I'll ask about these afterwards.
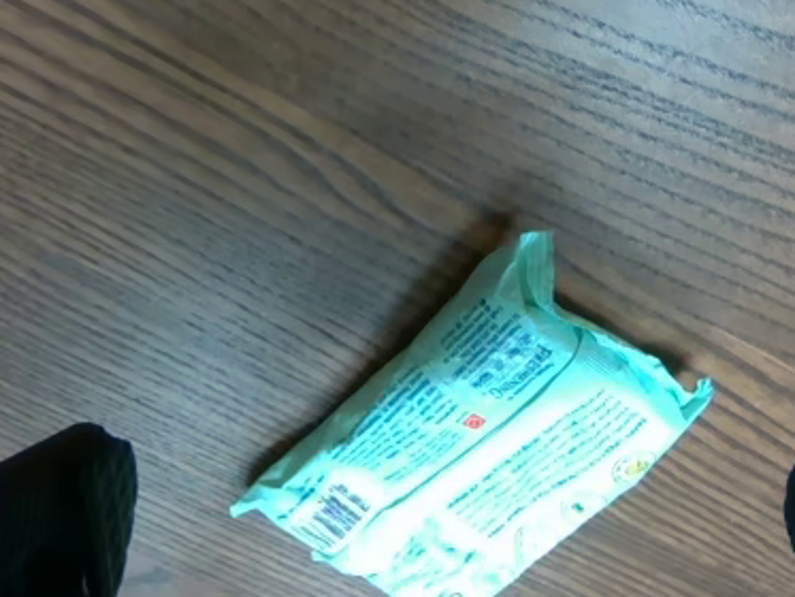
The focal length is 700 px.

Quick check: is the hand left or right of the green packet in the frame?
Left.
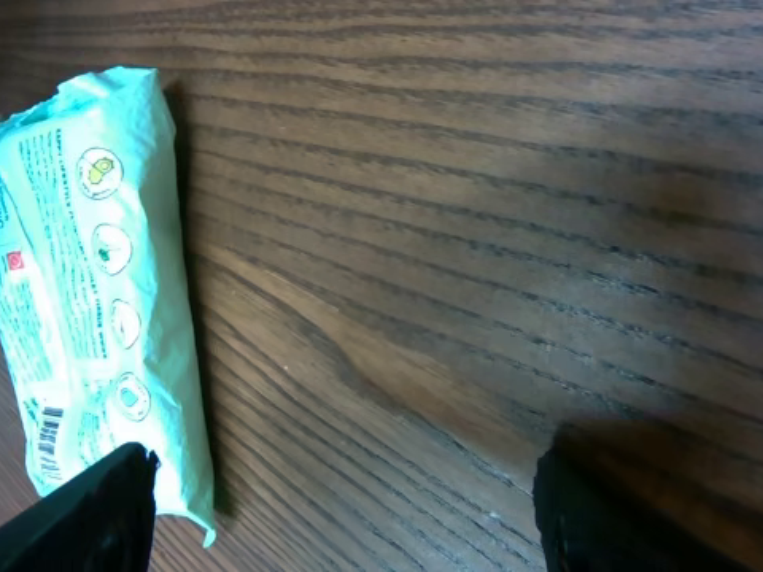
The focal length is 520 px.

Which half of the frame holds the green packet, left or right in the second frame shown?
Left.
